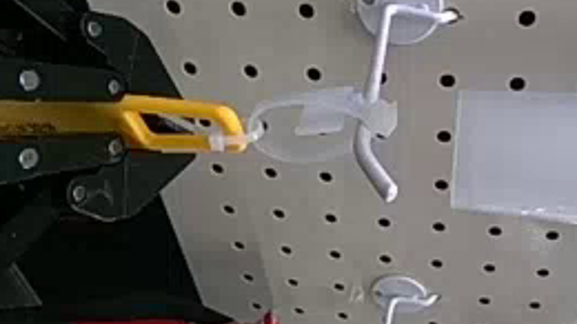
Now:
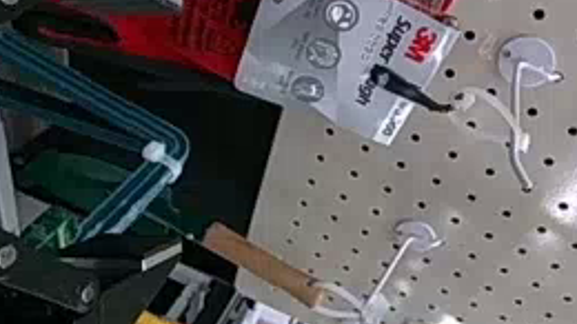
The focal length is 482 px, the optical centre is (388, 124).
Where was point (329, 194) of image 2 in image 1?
out of view
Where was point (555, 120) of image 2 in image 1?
out of view
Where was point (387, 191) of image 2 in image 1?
out of view
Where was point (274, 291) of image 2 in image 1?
out of view
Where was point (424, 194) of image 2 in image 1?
out of view
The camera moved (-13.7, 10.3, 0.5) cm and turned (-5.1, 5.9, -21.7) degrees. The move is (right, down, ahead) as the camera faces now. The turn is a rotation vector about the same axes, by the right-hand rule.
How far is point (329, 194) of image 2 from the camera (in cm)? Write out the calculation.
Match in image 1: out of view, so can't triangulate
Depth: about 39.9 cm
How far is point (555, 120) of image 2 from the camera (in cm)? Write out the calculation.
Match in image 1: out of view, so can't triangulate
Depth: about 30.5 cm
